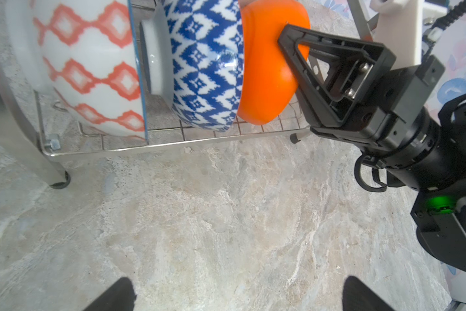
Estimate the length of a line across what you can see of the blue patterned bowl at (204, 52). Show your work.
Physical span ~ 4.7 cm
Opposite edges: (171, 54), (243, 46)
Span in the image = sqrt((243 - 171)**2 + (54 - 46)**2) = 72 px
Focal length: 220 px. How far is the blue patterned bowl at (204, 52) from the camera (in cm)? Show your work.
Depth = focal length * physical span / span in the image = 220 * 4.7 / 72 = 14.4 cm
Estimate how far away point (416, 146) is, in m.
0.183
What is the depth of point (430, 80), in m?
0.148
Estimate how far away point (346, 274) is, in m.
0.349
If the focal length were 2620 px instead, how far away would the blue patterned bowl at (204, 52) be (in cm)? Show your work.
Depth = focal length * physical span / span in the image = 2620 * 4.7 / 72 = 171.0 cm
